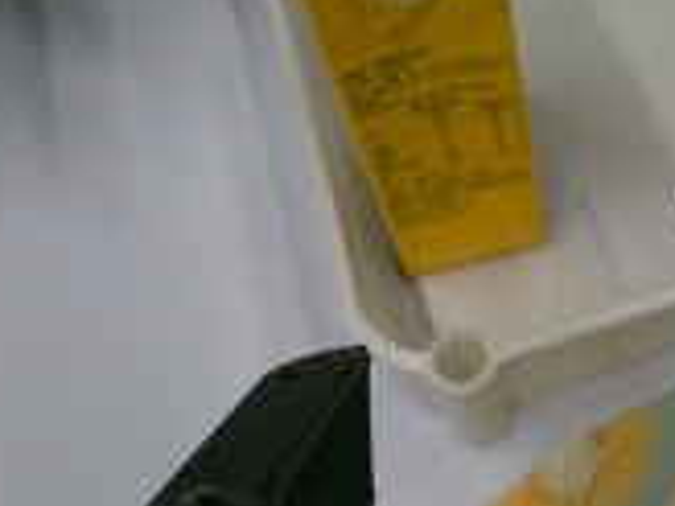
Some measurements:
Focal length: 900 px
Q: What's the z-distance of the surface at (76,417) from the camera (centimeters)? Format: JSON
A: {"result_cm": 27.0}
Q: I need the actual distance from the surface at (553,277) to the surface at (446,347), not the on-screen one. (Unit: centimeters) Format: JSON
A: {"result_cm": 6.1}
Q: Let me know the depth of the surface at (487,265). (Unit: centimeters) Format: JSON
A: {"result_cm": 26.1}
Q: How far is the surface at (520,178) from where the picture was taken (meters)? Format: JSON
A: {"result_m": 0.232}
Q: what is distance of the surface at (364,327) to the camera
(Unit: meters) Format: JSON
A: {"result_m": 0.216}
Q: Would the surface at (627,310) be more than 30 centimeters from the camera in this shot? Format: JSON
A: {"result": false}
